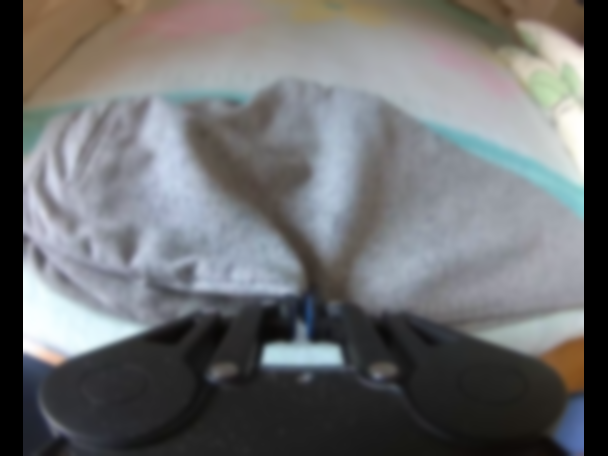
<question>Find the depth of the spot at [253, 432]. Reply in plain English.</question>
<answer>The range from the camera to the spot at [253, 432] is 0.042 m.</answer>
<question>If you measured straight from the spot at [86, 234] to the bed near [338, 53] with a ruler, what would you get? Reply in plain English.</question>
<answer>As the crow flies, the spot at [86, 234] to the bed near [338, 53] is 0.406 m.</answer>
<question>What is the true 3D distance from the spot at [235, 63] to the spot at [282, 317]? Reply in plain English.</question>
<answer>The segment joining the spot at [235, 63] and the spot at [282, 317] has a length of 0.344 m.</answer>
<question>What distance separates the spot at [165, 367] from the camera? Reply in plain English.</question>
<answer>By my estimate, the spot at [165, 367] is 0.056 m from the camera.</answer>
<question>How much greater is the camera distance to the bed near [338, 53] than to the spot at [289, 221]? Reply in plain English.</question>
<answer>The difference in camera distance, the bed near [338, 53] minus the spot at [289, 221], is 0.167 m.</answer>
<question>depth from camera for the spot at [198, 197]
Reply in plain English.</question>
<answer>The picture puts the spot at [198, 197] at a depth of 0.176 m.</answer>
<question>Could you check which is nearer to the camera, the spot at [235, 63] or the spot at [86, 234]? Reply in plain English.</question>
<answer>Comparing the spot at [235, 63] with the spot at [86, 234], the nearer to the camera is the spot at [86, 234].</answer>
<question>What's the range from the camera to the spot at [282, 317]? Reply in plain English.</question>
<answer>The picture puts the spot at [282, 317] at a depth of 0.105 m.</answer>
